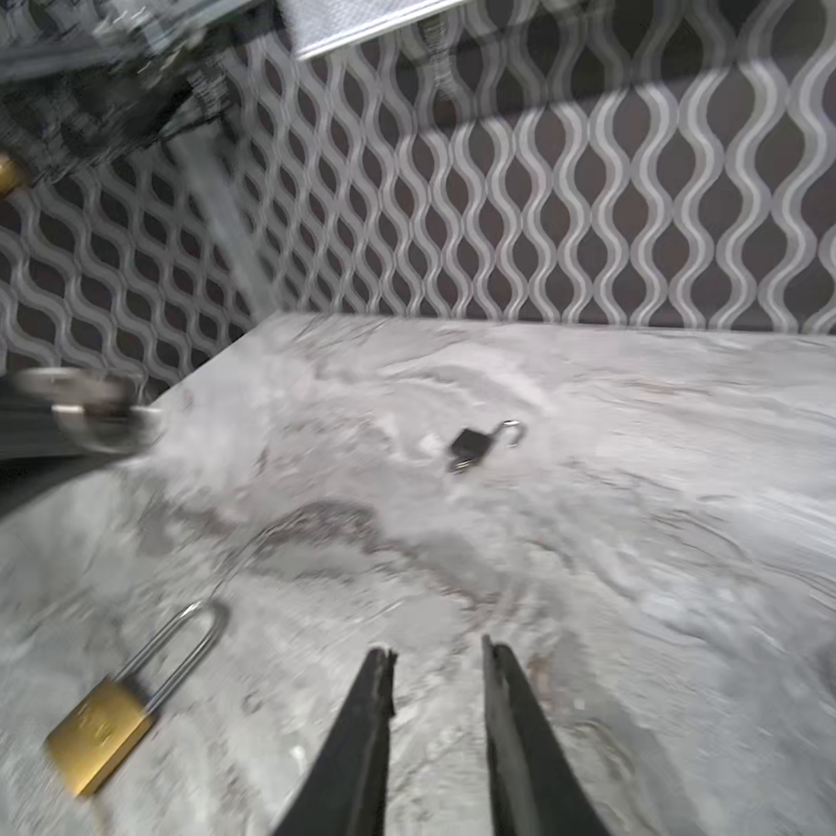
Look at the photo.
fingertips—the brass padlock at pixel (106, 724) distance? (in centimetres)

~31.7 cm.

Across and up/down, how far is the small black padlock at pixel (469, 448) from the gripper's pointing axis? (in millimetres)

Right by 32 mm, then down by 132 mm.

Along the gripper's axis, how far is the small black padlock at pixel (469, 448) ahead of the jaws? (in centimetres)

~29.5 cm.

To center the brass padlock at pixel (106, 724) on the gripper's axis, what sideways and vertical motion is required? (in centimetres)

Left by 20.4 cm, then down by 21.1 cm.

